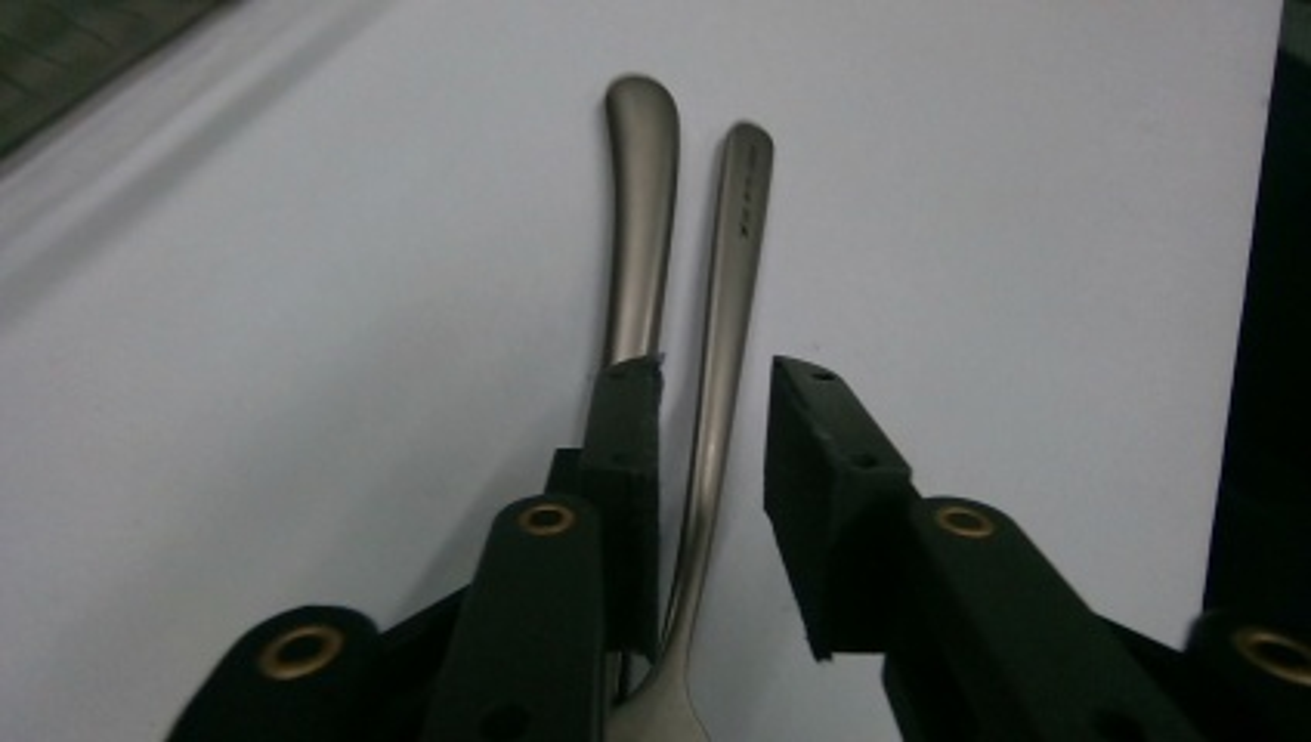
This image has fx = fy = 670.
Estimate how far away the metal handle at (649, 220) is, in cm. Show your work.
Real size ≈ 1.3 cm
Edges: (615, 220), (670, 221)
Apparent size = √((670 − 615)² + (221 − 220)²) = 55 px
Depth = focal length × real size / apparent size = 670 × 1.3 / 55 = 15.8 cm
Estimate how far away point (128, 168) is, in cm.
15.1
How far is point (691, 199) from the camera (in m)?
0.164
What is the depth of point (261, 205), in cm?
15.1
